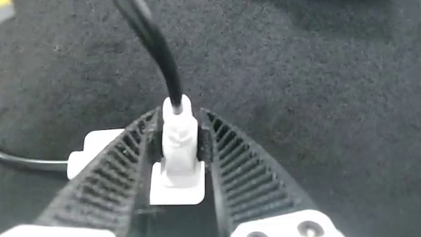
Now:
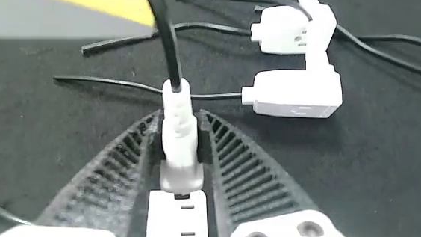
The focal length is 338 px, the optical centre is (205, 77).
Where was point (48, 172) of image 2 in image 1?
[47, 62]
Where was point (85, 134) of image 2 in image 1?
[84, 18]
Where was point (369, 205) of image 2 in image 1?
[417, 104]
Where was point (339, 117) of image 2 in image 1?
out of view
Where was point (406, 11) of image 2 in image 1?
out of view
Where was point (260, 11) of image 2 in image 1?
out of view
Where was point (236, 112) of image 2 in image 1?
out of view
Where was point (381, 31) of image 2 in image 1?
out of view
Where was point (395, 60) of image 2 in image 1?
out of view
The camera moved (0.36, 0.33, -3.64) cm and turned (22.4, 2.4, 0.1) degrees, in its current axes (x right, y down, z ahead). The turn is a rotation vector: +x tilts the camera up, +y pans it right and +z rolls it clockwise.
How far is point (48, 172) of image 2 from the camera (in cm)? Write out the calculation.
Match in image 1: (47, 62)
Lens distortion: small
Corrected for the turn = (47, 62) rotated by (-22.4, -2.4, -0.1) degrees = (19, 201)
Parallax in x = 19 − 48 = -29 px
Pixels from centre = 19 − 205 = -186 px
Depth = (focal length × move right − pixels from centre × move ahead) / parallax = (338 × 0.36 − (-186) × (-3.64)) / (-29) = (121.68 − 677.04) / (-29) = -555.36 / (-29) = 19.2 cm
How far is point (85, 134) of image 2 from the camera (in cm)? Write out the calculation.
Match in image 1: (84, 18)
Lens distortion: small
Corrected for the turn = (84, 18) rotated by (-22.4, -2.4, -0.1) degrees = (66, 152)
Parallax in x = 66 − 85 = -19 px
Pixels from centre = 66 − 205 = -139 px
Depth = (focal length × move right − pixels from centre × move ahead) / parallax = (338 × 0.36 − (-139) × (-3.64)) / (-19) = (121.68 − 505.96) / (-19) = -384.28 / (-19) = 20.2 cm
